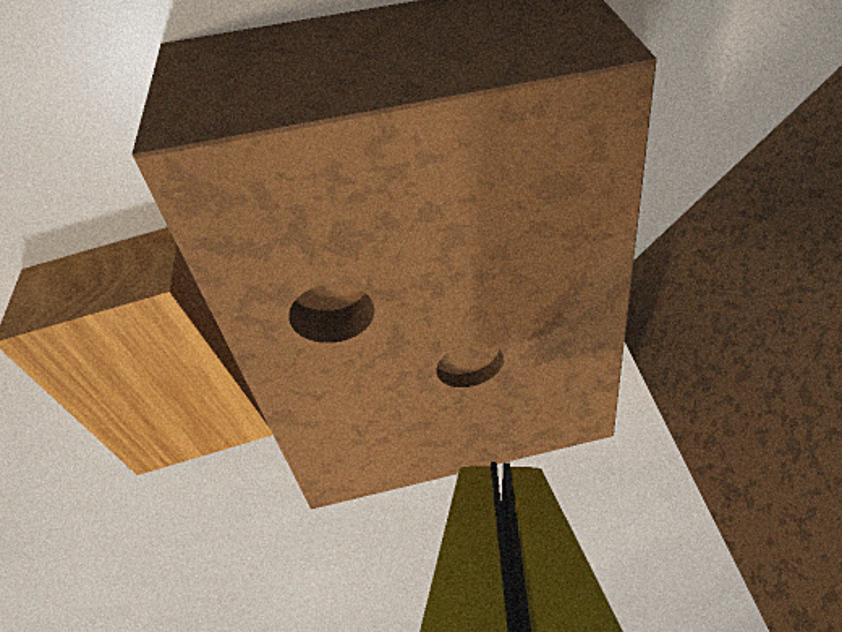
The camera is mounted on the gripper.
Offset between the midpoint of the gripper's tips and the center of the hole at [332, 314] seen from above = 1.3in
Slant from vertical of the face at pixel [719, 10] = 90 deg
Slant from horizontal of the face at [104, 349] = 0 deg
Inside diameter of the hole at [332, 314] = 0.6in
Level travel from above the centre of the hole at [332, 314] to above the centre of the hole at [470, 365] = 1.3in
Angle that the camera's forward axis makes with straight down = 48 deg
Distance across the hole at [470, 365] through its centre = 0.6in
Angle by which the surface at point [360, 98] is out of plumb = 0 deg
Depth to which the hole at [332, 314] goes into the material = 0.3in
